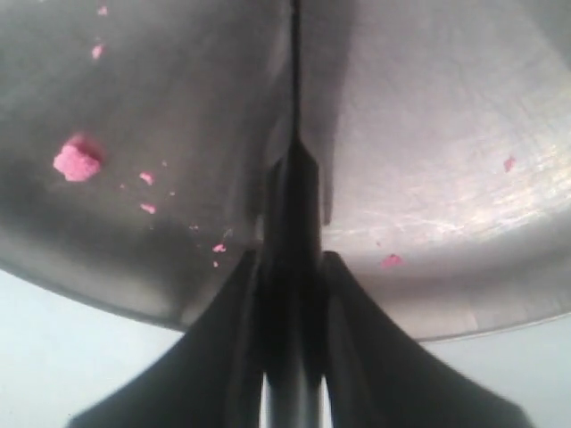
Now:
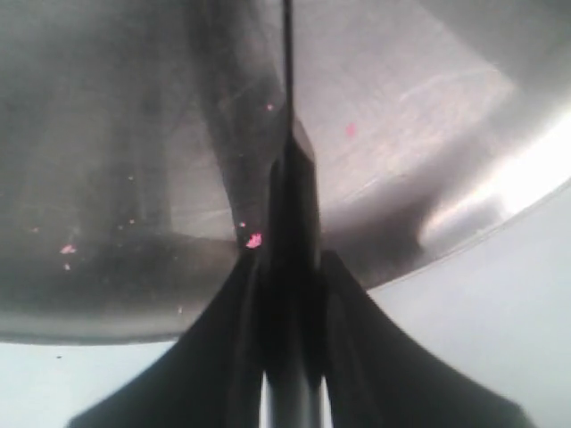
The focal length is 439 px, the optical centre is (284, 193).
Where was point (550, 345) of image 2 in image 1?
out of view
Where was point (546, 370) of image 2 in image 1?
out of view
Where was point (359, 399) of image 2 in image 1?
on the gripper
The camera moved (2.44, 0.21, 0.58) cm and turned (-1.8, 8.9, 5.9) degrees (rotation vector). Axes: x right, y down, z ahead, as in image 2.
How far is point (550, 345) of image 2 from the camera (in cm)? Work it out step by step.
Same point in image 1: out of view, so can't triangulate
Depth by eye ≈ 19.1 cm
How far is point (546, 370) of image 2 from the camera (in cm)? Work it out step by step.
Same point in image 1: out of view, so can't triangulate
Depth by eye ≈ 20.3 cm
